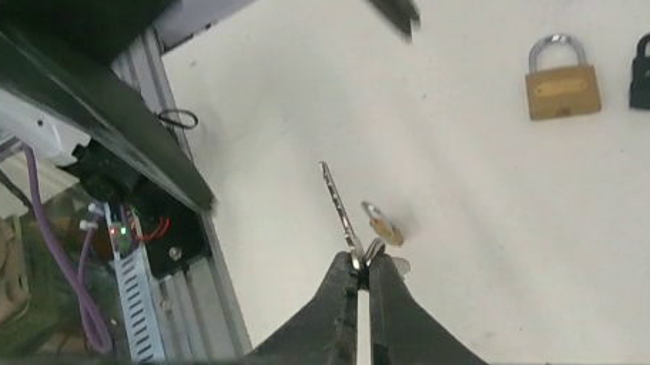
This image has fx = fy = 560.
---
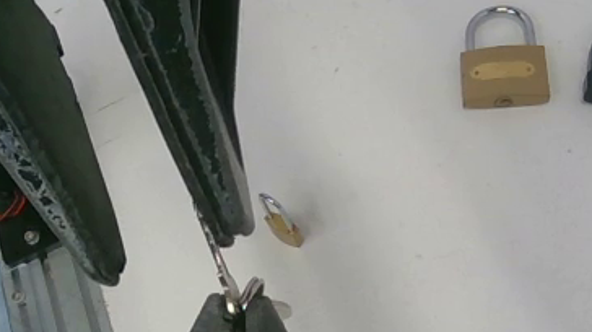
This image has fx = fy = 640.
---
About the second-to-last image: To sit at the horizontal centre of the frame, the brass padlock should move left.
